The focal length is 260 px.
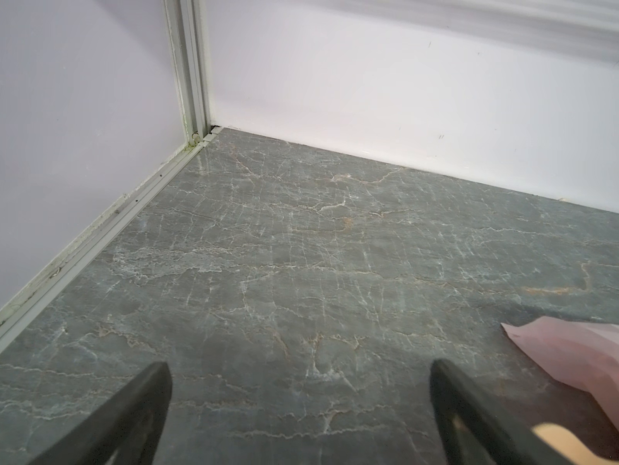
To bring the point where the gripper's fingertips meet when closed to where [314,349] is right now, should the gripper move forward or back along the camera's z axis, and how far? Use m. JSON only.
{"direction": "forward", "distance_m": 0.101}

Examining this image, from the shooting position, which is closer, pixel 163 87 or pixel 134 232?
pixel 134 232

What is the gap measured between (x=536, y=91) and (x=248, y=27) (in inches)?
15.81

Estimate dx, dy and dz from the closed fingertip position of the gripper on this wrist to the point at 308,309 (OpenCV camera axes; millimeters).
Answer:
(5, 11, 124)

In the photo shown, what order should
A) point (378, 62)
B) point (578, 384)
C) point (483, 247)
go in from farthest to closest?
point (378, 62) > point (483, 247) > point (578, 384)

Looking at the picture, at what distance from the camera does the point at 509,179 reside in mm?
443

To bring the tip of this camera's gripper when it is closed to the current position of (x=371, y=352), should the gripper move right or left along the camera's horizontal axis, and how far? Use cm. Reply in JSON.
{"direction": "right", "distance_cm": 5.3}

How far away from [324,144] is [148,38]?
0.278 meters

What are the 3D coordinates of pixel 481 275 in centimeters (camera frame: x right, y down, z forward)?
(17.4, 4.1, 27.9)

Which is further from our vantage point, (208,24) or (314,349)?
(208,24)

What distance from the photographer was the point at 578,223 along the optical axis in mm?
376

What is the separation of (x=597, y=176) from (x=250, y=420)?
57.6 cm

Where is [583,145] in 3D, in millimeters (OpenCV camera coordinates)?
(398, -120, 406)

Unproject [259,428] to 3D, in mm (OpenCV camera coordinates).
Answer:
(-31, 112, 158)

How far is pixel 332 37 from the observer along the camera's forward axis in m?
0.351

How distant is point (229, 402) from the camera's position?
16.4 centimetres

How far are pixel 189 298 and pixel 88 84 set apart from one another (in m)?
0.238

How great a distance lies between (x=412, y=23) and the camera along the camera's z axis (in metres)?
0.340

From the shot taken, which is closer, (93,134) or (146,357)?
(146,357)

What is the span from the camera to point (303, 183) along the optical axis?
346 millimetres

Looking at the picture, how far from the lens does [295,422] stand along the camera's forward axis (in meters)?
0.164

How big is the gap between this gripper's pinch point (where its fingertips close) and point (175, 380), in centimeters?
11.6

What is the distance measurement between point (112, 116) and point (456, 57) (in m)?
0.439

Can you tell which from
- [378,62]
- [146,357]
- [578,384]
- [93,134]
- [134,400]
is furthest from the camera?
[378,62]

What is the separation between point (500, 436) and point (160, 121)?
17.27 inches

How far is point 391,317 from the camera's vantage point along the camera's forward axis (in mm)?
227

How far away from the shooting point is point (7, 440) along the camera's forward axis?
132 millimetres
